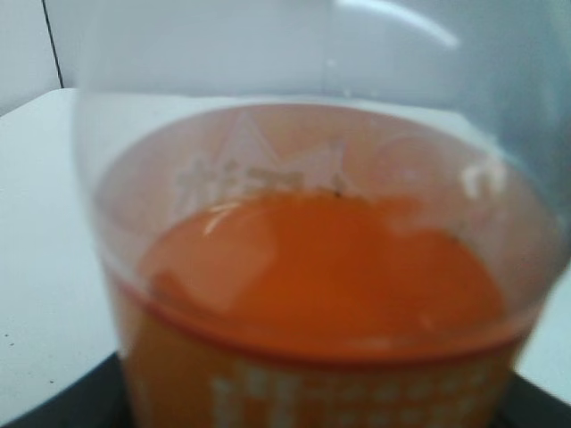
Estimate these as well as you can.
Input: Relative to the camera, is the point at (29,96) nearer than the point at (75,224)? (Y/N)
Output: N.
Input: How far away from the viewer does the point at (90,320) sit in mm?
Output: It's about 244 mm away.
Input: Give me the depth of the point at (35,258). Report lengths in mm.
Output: About 290 mm from the camera.
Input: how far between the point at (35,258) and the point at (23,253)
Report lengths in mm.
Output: Somewhere around 10 mm.
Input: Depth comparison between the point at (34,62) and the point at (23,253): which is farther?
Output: My answer is the point at (34,62).
